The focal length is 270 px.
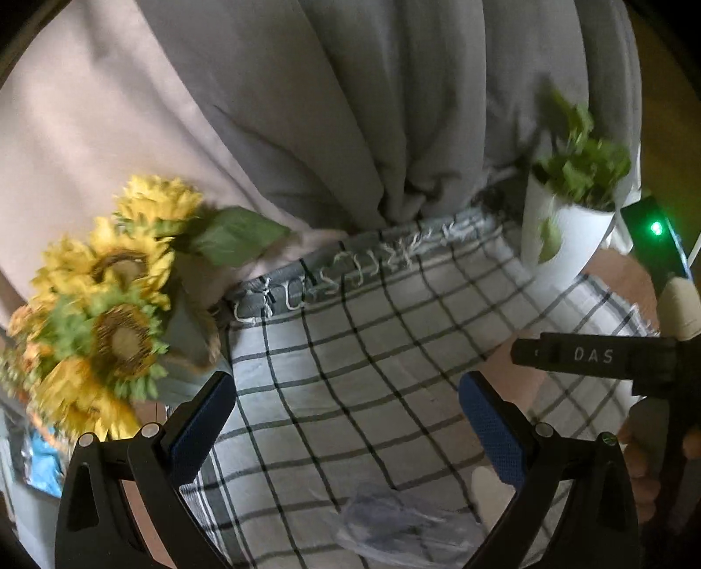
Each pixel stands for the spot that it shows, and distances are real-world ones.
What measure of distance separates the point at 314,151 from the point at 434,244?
0.243 metres

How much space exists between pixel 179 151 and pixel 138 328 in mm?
198

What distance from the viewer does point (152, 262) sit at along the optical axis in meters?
0.160

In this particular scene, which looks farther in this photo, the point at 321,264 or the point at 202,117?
the point at 321,264

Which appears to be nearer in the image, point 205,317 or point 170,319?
point 170,319

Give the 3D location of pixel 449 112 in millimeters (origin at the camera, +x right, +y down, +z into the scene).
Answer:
(114, -200, 251)

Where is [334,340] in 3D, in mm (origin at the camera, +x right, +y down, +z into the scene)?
(-21, 74, 350)

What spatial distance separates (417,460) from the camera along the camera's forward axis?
0.758ft

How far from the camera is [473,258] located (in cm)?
40.8

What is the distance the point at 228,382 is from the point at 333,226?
345mm

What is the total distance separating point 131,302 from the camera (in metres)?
0.133

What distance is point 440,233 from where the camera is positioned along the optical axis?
423 millimetres

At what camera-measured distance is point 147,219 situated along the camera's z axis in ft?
0.563

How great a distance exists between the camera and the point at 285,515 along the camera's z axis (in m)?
0.202

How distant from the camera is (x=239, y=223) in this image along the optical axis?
26.4 cm

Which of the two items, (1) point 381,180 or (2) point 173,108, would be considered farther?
(1) point 381,180

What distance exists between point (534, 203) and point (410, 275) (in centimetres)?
21.6

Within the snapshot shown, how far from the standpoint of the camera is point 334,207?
38.8cm

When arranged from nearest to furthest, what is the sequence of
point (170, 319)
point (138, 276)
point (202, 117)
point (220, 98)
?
point (138, 276)
point (170, 319)
point (220, 98)
point (202, 117)

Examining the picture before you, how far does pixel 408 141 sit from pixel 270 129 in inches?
6.94

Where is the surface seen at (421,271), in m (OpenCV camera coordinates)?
(0.109, -0.020, 0.403)

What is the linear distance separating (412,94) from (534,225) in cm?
23.3

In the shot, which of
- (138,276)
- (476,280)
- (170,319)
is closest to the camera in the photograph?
(138,276)
